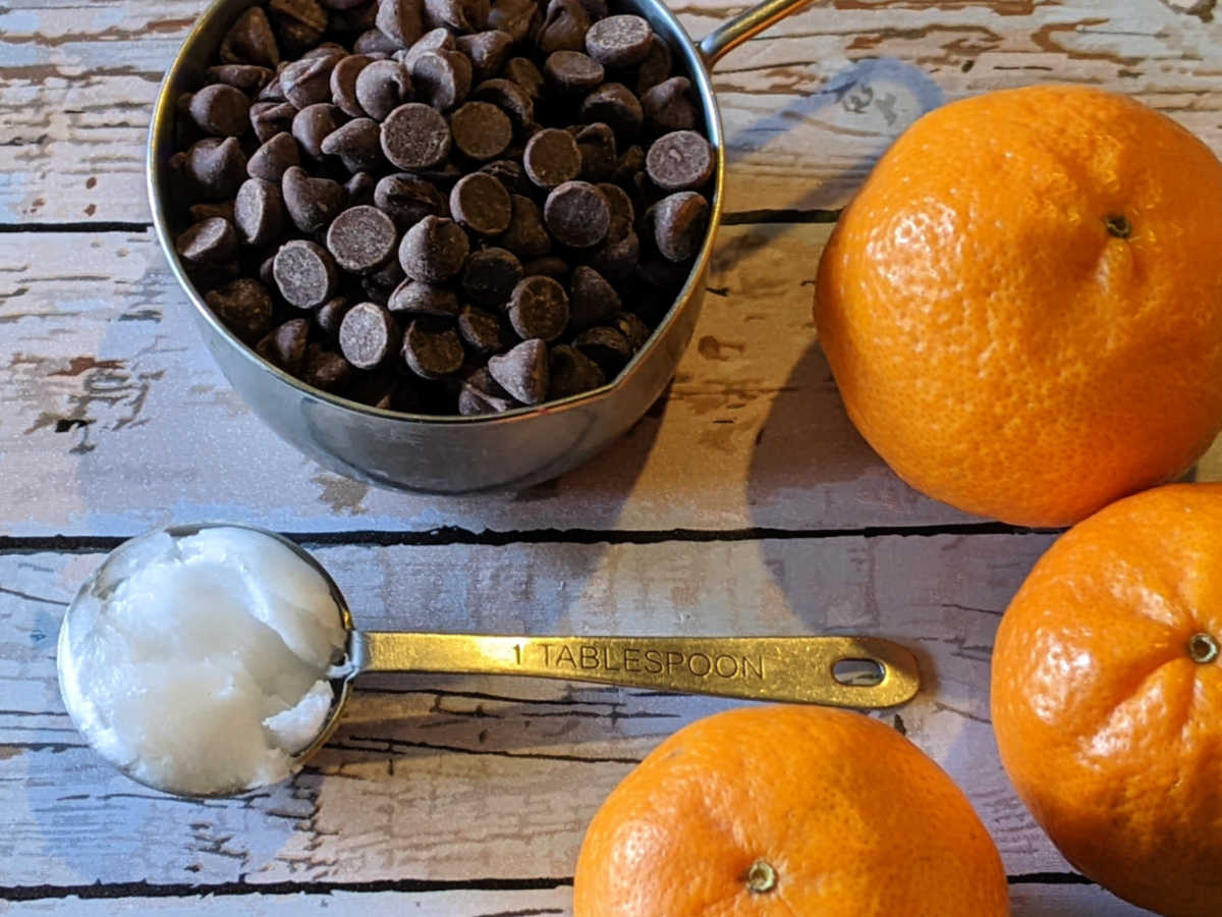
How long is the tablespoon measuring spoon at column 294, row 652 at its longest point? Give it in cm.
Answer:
about 12.7 cm
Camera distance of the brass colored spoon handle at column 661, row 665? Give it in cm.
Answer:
about 28.2 cm
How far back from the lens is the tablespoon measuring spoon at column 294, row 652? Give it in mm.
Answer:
about 280 mm
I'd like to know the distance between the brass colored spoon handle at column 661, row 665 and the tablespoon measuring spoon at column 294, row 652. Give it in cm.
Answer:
about 5.4 cm
